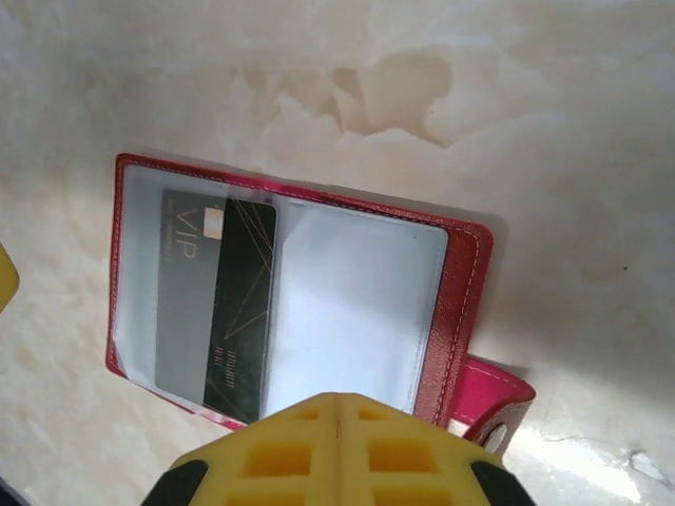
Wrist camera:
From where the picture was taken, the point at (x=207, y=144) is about 16.5 cm away.
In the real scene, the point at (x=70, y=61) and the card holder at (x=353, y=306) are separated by 18.0 cm, point to point.
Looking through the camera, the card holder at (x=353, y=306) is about 14.4 cm away.
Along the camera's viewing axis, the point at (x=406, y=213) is 13.2 cm out.
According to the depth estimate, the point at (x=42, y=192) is 21.6 cm from the camera.
